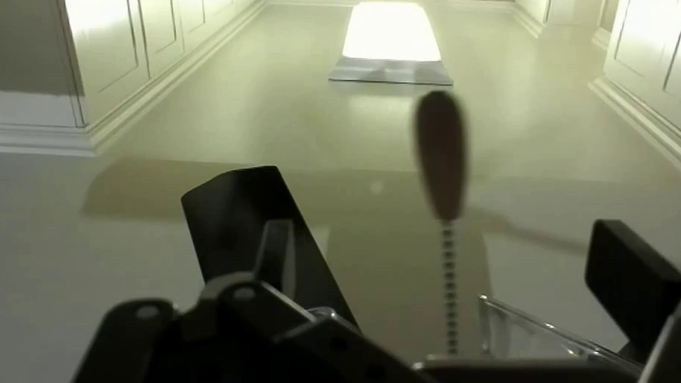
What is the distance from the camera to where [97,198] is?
1.38 meters

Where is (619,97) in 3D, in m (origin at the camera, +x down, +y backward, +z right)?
(-0.362, -2.094, 1.071)

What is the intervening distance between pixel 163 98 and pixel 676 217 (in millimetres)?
1723

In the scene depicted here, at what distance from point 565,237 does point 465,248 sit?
25.0 centimetres

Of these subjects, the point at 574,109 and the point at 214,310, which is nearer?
the point at 214,310

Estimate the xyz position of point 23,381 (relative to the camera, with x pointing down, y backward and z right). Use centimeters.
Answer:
(29.5, -85.1, -49.1)

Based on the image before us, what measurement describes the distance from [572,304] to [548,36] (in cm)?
245.9

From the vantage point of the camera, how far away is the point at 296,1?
399.9 centimetres

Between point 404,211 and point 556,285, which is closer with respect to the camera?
point 556,285

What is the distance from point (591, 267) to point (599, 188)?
1.49 metres

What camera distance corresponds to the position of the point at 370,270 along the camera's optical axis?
44.68 inches

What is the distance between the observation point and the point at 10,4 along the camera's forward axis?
1.47m

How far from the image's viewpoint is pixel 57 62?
1535 millimetres

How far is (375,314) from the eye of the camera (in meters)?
1.02

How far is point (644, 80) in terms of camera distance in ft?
6.39

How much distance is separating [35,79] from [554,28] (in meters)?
2.85

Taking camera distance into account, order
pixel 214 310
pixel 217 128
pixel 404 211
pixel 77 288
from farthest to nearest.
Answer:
pixel 217 128, pixel 404 211, pixel 77 288, pixel 214 310

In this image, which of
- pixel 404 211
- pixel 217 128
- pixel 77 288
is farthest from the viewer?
pixel 217 128

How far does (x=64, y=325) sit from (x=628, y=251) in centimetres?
102.1

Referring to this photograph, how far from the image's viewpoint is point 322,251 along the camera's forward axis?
3.927 ft

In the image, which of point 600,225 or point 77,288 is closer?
point 600,225

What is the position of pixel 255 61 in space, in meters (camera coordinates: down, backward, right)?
(-0.617, -2.593, -0.404)

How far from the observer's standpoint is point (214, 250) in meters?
0.70
